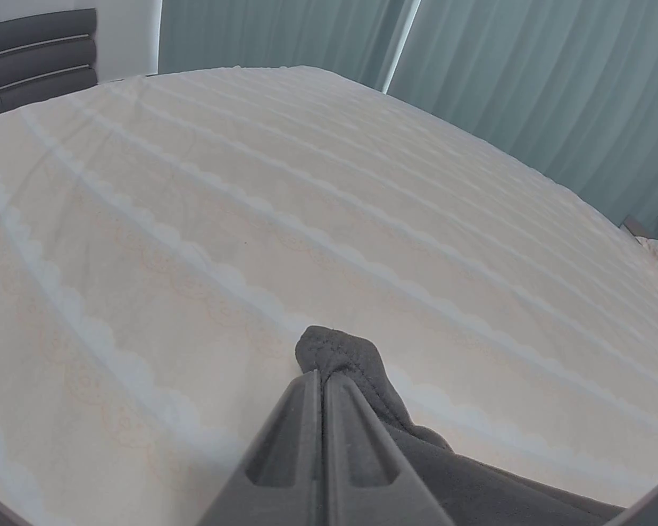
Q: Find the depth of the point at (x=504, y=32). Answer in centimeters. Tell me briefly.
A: Approximately 77 centimeters.
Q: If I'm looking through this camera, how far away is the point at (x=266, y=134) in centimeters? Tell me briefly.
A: About 33 centimeters from the camera.
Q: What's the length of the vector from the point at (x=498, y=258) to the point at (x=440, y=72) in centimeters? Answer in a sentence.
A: I get 111 centimeters.
